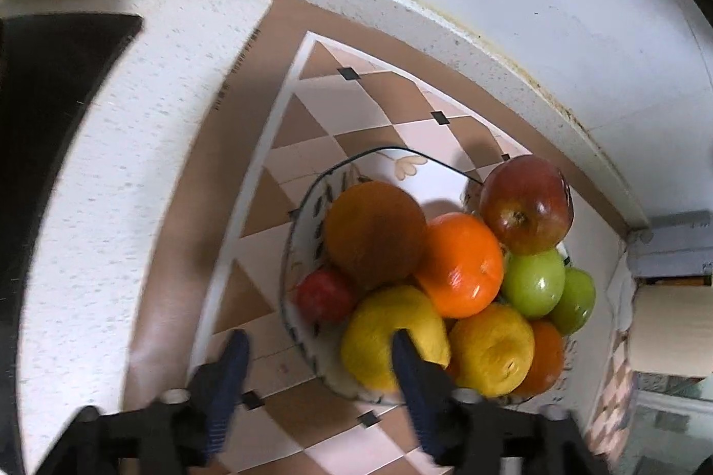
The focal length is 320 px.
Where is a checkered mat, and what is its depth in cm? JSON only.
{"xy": [295, 467], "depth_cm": 18.2}
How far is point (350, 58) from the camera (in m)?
0.212
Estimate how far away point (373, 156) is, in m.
0.182
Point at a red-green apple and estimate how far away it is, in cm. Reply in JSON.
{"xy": [526, 204], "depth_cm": 15.0}
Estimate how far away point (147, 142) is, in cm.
17.2
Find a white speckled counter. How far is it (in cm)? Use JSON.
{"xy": [121, 191], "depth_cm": 16.6}
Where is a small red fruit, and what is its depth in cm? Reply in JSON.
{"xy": [323, 296], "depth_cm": 15.3}
